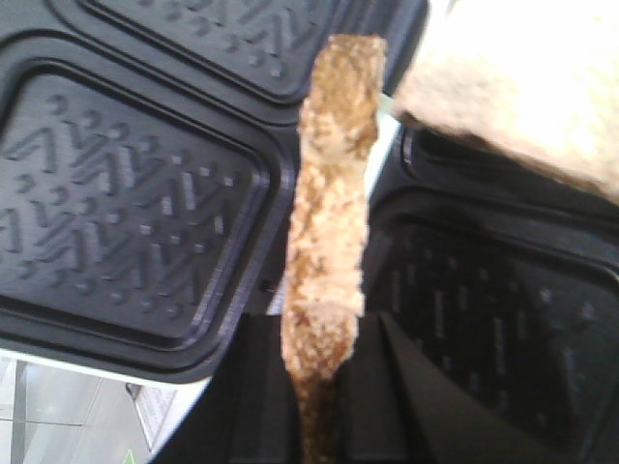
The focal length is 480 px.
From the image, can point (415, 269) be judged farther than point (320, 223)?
Yes

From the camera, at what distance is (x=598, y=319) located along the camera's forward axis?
5.24 inches

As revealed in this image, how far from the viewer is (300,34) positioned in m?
0.223

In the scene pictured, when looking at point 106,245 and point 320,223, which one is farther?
point 106,245

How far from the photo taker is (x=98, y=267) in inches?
8.17

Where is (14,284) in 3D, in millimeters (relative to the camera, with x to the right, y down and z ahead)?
(-120, 26, 197)

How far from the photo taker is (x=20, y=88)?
0.187 metres

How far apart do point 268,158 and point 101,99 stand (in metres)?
0.074

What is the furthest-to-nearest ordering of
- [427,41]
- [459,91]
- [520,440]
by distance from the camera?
[427,41] > [459,91] > [520,440]

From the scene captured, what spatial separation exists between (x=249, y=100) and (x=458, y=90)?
92 millimetres

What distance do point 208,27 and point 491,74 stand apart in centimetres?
12.0

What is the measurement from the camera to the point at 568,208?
148mm

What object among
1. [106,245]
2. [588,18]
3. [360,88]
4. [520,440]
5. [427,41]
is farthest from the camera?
[427,41]

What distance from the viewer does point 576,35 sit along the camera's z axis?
0.479 ft

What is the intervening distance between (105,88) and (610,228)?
18.8 cm

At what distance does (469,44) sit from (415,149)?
0.155 feet

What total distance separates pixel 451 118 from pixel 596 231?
2.45 inches

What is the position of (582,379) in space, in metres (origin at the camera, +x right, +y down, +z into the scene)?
(0.075, 0.043, 0.131)

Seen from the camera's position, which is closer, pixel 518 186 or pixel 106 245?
pixel 518 186

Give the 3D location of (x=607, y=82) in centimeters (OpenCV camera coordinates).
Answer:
(8.3, -3.8, 13.3)

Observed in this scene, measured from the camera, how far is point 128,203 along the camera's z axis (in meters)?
0.208

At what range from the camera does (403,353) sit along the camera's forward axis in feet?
0.323

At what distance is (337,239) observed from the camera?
94 millimetres
